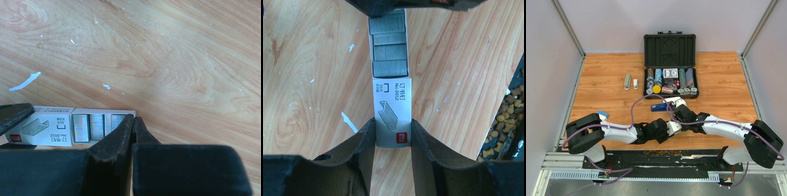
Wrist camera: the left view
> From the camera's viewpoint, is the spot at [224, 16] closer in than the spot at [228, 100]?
Yes
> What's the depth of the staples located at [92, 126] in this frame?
The distance between the lens and the staples located at [92, 126] is 6.1 inches.
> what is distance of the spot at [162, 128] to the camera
From the viewpoint of this photo, the spot at [162, 128] is 6.6 inches away.
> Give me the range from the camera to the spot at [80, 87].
The spot at [80, 87] is at a depth of 6.2 inches.
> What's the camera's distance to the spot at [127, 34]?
Looking through the camera, the spot at [127, 34] is about 5.6 inches away.
